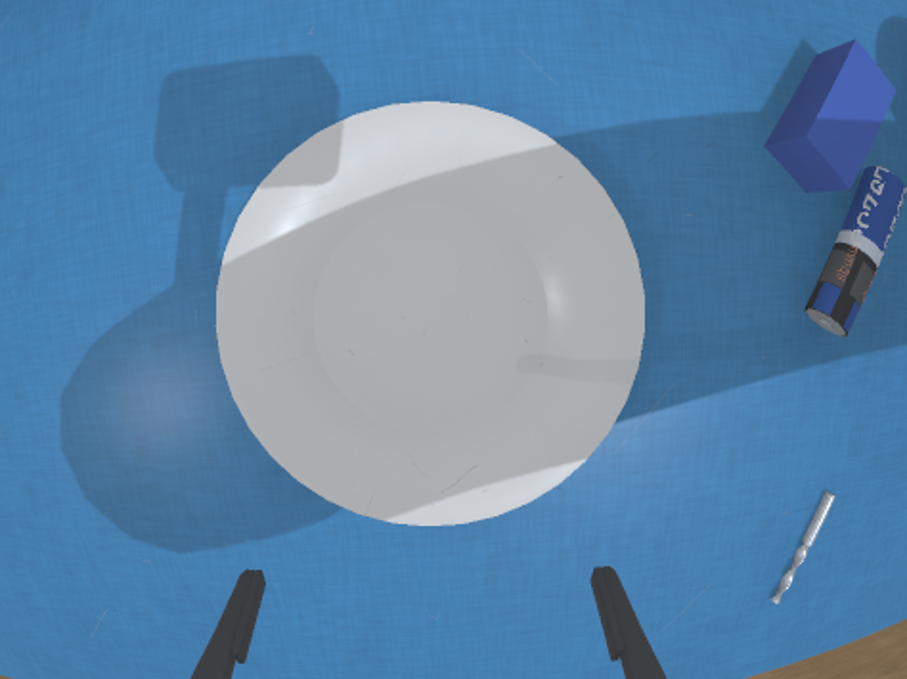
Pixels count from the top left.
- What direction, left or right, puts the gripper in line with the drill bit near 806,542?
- I'd say right.
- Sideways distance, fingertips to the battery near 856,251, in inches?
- Just about 6.4 in right.
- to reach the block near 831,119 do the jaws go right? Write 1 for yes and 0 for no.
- 1
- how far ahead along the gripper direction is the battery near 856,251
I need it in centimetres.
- Approximately 8.6 cm.
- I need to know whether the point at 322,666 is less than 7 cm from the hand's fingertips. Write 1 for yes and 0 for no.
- 0
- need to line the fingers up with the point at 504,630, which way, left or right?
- From what I can see, right.
